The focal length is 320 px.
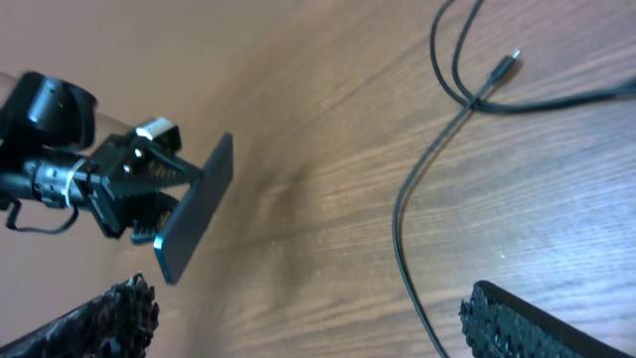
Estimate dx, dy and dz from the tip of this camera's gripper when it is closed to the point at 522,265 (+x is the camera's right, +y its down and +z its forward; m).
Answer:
(0.155, 0.031, 0.144)

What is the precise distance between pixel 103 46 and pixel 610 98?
0.90 metres

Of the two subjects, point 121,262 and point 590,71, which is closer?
point 590,71

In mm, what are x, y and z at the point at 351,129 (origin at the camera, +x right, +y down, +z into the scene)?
(46, -60, 409)

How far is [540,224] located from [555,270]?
1.34 inches

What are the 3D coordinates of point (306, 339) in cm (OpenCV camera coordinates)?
(-1.0, 17.9, 35.4)

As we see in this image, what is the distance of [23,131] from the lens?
1.026 feet

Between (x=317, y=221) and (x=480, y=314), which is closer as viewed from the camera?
(x=480, y=314)

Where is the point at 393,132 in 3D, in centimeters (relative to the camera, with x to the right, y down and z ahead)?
(8.7, -5.0, 36.2)

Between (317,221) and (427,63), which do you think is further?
(317,221)

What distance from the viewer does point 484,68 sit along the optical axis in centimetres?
30.9

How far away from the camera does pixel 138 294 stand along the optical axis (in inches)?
3.35

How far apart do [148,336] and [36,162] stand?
312 millimetres

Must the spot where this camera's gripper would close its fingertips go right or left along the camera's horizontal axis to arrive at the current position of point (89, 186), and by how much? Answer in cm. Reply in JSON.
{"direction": "left", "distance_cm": 20.3}

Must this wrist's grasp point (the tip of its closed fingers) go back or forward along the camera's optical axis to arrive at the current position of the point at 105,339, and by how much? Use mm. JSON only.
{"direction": "back", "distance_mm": 22}

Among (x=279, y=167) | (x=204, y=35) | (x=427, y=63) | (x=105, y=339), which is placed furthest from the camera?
(x=204, y=35)

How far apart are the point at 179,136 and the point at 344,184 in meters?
0.21

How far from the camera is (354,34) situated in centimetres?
46.8

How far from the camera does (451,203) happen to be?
0.954ft

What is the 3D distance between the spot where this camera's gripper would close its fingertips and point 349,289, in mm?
258

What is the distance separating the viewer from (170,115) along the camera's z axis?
37.88 inches

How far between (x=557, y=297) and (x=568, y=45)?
0.20 meters

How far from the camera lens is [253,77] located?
2.138ft

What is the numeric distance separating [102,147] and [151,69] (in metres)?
0.59

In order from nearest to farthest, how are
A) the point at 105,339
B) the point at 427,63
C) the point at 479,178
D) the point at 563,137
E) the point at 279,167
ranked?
the point at 105,339 < the point at 563,137 < the point at 479,178 < the point at 427,63 < the point at 279,167

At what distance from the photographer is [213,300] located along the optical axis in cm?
50.3

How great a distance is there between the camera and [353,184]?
1.243 feet
